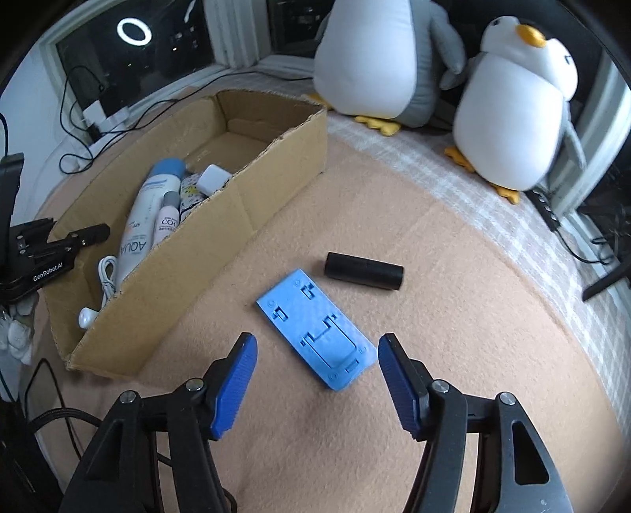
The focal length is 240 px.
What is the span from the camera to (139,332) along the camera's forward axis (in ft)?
0.388

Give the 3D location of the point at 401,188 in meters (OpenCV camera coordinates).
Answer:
(0.078, -0.079, 0.205)

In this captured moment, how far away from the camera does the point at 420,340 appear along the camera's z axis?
0.145 meters

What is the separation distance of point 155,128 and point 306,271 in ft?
0.744

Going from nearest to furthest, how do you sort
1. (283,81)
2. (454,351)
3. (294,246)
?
(454,351)
(294,246)
(283,81)

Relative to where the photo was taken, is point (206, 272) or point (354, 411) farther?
point (206, 272)

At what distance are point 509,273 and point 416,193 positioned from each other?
11.3 centimetres

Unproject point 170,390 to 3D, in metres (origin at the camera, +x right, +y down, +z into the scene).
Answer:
(-0.102, 0.080, 0.133)

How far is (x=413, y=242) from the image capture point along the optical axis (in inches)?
7.03

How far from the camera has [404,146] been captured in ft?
0.786

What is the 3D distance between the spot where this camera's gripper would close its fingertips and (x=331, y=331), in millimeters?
18

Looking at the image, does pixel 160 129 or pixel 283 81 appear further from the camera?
pixel 283 81

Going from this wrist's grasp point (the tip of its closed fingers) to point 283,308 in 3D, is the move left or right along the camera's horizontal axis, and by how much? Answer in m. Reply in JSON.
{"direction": "left", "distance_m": 0.022}

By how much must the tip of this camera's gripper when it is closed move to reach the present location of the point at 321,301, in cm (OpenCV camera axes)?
(0.2, -1.9, 2.4)

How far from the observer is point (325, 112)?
0.527ft

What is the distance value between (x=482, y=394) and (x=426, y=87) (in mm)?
302

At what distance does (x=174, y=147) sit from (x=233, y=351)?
0.248 metres

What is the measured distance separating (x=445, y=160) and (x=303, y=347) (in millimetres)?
251

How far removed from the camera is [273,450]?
0.385 feet

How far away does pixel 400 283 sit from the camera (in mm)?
151

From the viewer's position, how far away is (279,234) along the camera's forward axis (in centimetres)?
18.4

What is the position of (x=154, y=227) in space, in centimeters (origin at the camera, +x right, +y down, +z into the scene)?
(-12.8, -3.7, 15.9)

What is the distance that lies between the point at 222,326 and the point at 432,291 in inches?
5.82

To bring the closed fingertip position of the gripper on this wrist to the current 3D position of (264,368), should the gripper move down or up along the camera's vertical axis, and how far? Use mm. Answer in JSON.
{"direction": "down", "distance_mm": 22}

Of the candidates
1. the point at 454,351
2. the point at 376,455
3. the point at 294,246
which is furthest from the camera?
the point at 294,246

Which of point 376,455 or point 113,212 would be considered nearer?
point 376,455

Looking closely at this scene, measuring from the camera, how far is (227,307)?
159 millimetres
